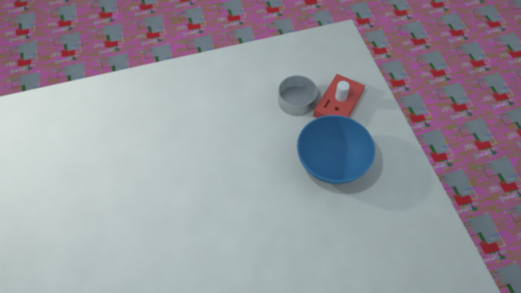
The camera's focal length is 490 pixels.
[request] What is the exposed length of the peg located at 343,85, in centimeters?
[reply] 3.6cm
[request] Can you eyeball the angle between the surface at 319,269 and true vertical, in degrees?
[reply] 90°
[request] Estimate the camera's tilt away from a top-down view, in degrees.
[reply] 31°
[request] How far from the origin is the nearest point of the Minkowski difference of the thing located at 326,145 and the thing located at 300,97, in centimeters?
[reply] 4.9cm
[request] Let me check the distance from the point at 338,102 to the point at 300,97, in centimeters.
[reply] 7.9cm
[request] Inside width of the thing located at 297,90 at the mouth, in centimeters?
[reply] 7.2cm
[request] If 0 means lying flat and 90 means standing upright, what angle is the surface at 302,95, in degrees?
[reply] 0°
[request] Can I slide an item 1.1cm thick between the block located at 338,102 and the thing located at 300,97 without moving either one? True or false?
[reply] False
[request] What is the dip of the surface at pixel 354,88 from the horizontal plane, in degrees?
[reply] 0°
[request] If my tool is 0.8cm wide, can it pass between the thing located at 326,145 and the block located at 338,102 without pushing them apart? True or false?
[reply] True
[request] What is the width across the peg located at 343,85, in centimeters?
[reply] 2.2cm
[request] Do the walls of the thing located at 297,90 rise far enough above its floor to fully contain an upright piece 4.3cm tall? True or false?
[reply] False
